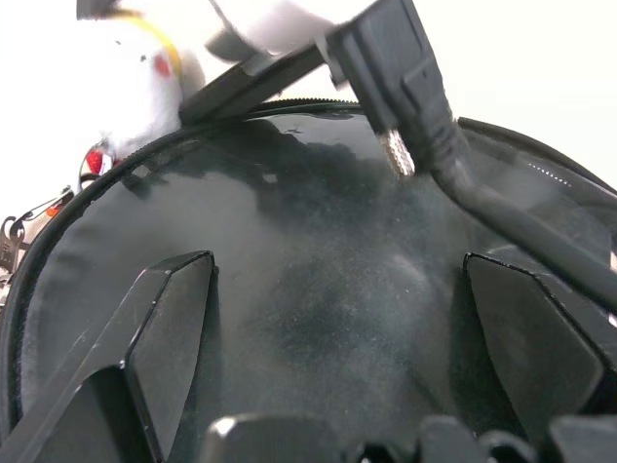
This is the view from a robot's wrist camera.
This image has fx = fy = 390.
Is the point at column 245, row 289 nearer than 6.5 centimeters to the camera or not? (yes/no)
No

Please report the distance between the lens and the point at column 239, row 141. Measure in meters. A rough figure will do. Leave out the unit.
0.14

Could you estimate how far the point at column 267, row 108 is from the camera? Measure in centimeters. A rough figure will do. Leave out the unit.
15

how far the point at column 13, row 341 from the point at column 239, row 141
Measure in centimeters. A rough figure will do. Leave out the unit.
9

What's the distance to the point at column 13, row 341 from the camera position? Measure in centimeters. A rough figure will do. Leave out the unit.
9

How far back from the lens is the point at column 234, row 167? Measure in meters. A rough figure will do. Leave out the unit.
0.13

